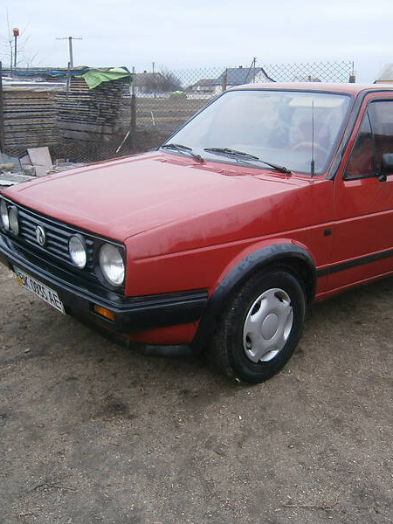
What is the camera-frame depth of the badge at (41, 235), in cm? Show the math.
Opposite edges: (39, 225), (41, 246)
Actual span parallel to the image plane ≈ 9.3 cm
Apparent span = √((41 - 39)² + (246 - 225)²) = 21 px
Focal length ≈ 520 px
Depth = focal length · actual span / apparent span = 520 · 9.3 / 21 = 230.3 cm
